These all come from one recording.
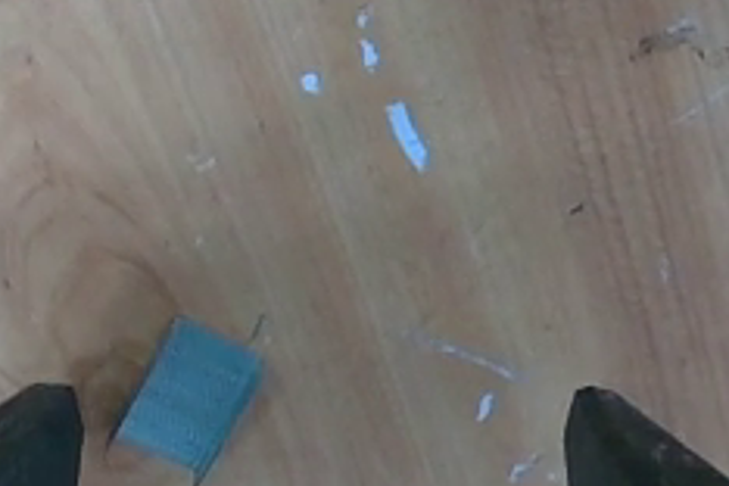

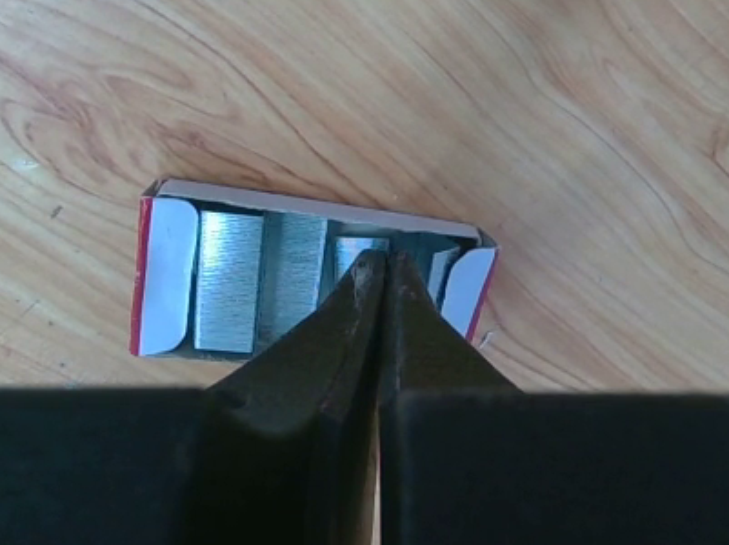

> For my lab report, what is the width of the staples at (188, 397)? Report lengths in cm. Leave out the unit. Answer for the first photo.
1.3
